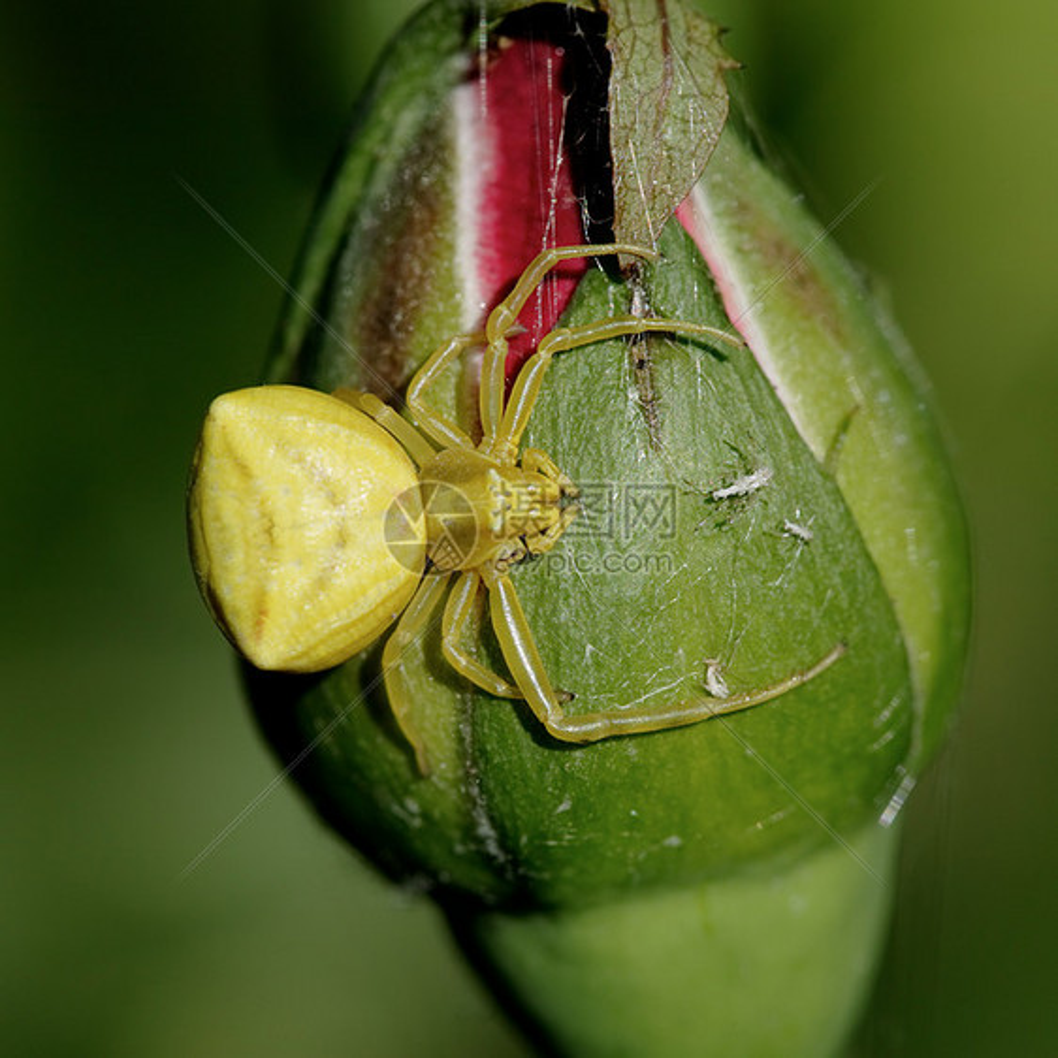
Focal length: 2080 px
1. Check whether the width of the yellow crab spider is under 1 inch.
yes
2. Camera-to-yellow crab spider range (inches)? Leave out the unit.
2.0
